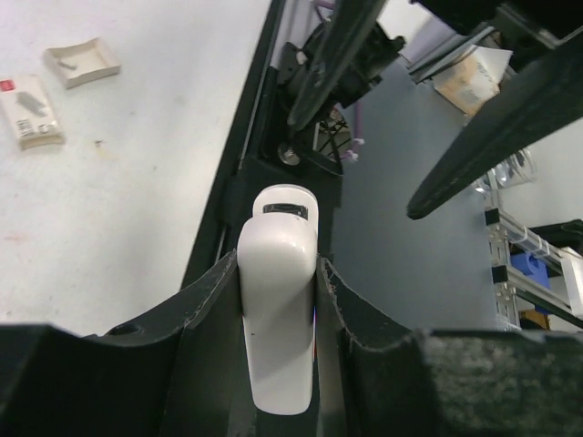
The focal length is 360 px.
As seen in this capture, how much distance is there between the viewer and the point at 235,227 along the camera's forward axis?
1.190 feet

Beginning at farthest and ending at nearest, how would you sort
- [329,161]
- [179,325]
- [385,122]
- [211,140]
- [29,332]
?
[385,122], [329,161], [211,140], [179,325], [29,332]

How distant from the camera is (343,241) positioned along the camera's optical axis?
44.9 centimetres

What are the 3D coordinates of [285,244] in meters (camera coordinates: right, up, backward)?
(-0.001, -0.007, -0.120)

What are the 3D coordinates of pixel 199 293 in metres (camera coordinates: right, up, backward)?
(-0.025, -0.020, -0.099)

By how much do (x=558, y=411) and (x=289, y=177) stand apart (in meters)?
0.400

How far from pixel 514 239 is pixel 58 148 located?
2.535ft

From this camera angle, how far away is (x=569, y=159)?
2110 mm

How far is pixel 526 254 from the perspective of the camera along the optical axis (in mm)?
716

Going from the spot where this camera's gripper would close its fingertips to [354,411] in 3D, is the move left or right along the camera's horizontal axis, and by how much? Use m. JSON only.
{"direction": "right", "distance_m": 0.017}

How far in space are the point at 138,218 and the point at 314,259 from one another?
0.750 feet

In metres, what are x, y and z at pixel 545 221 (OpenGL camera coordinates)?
(1.523, 0.006, -2.110)

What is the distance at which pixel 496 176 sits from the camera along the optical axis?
0.686 metres

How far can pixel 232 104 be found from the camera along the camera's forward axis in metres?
0.407

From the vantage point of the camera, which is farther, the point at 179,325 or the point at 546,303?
the point at 546,303

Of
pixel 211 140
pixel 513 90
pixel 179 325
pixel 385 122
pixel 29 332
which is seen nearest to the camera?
pixel 29 332

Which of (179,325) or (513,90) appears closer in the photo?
(179,325)

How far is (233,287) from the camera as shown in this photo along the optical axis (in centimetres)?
12.5

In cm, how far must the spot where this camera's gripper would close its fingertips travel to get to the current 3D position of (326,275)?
3.7

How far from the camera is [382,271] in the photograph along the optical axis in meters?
0.473

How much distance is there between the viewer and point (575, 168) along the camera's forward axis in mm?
2068

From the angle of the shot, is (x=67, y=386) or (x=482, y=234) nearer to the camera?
(x=67, y=386)

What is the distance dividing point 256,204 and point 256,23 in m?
0.403

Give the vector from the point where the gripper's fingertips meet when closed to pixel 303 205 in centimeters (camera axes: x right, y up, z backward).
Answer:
(1.1, 2.5, -1.0)

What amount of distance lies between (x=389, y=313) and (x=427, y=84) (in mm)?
503

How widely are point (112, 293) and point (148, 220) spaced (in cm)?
6.8

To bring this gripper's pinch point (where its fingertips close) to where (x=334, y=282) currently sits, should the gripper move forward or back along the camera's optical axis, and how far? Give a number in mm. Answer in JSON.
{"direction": "back", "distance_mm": 40}
